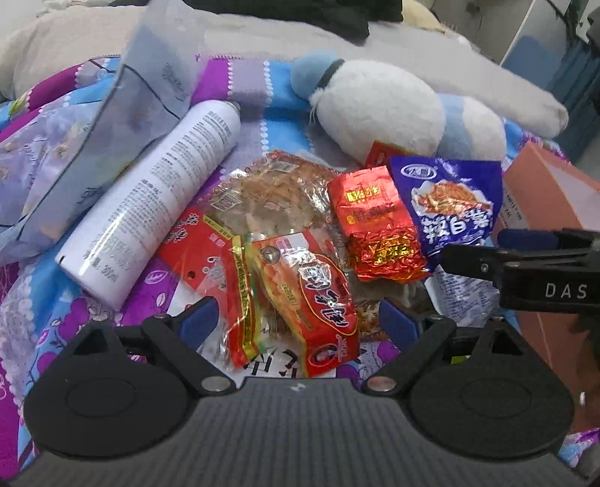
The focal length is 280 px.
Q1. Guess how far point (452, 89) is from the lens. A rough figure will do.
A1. 39 cm

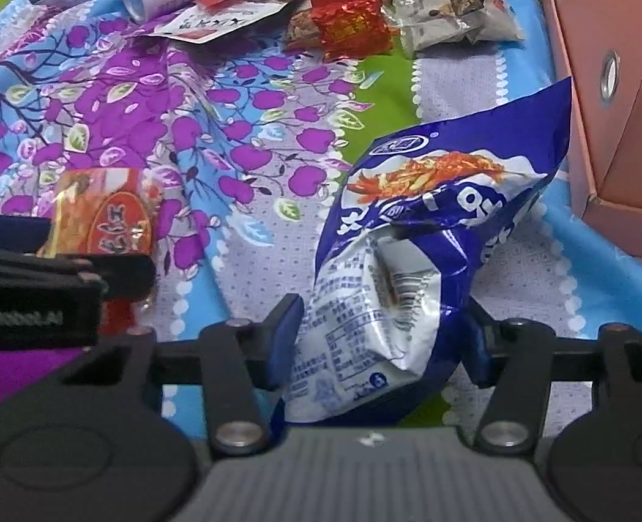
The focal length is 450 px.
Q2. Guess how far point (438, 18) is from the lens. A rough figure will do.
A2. 29 cm

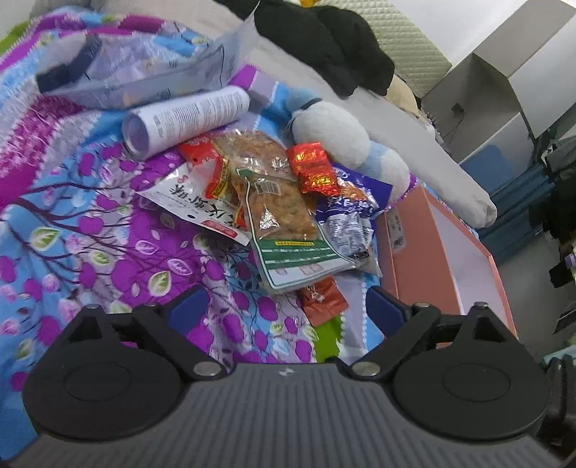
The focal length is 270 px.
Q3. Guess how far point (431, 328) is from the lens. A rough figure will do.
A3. 8 cm

